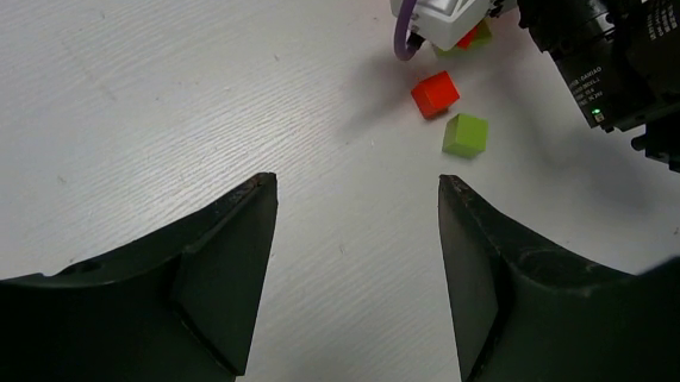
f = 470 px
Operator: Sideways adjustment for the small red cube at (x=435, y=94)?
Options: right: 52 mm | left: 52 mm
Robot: right: 52 mm
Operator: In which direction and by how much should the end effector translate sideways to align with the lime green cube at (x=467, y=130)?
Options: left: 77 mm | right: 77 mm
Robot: right: 77 mm
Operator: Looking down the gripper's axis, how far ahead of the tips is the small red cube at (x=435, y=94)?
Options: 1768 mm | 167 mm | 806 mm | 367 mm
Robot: 167 mm
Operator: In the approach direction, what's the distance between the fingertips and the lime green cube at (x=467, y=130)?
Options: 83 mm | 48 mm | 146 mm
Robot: 146 mm
